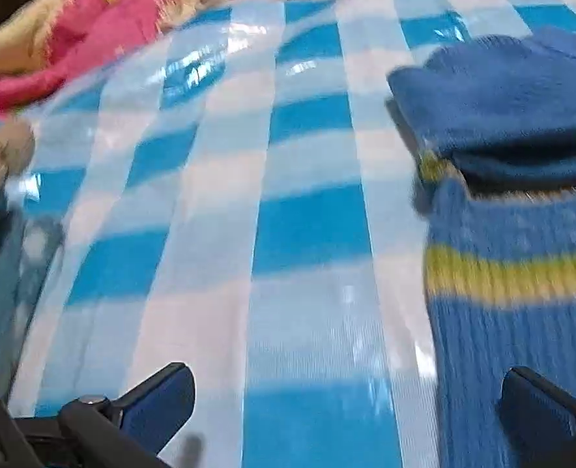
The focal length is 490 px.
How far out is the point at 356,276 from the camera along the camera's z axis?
0.669 ft

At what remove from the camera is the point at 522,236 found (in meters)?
0.188

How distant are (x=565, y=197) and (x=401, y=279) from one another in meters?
0.087

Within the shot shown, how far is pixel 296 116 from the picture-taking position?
0.320 meters

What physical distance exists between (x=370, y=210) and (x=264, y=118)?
0.130m

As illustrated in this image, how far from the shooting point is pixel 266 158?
0.955 feet

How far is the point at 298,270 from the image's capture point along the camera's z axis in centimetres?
21.6

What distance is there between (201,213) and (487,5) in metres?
0.329

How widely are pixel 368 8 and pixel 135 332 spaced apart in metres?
0.354

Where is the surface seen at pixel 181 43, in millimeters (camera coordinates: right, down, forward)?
(-107, -185, 442)

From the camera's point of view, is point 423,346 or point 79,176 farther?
point 79,176

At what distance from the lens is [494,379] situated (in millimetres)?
148

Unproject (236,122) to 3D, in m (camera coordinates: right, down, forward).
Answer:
(-0.037, -0.079, 0.336)

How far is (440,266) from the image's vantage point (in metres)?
0.186

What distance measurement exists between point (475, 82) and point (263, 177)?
0.441 ft

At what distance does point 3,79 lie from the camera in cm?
59.1

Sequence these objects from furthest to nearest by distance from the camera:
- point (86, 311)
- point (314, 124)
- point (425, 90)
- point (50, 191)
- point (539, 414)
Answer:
point (50, 191), point (314, 124), point (425, 90), point (86, 311), point (539, 414)

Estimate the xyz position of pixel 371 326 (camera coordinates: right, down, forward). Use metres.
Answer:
(0.032, 0.036, 0.183)

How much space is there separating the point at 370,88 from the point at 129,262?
0.654 ft

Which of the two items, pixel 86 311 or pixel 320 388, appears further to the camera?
pixel 86 311

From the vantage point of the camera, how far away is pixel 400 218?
223 mm

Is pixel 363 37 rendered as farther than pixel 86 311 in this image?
Yes

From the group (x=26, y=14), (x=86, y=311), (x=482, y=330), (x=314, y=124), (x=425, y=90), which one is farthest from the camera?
(x=26, y=14)
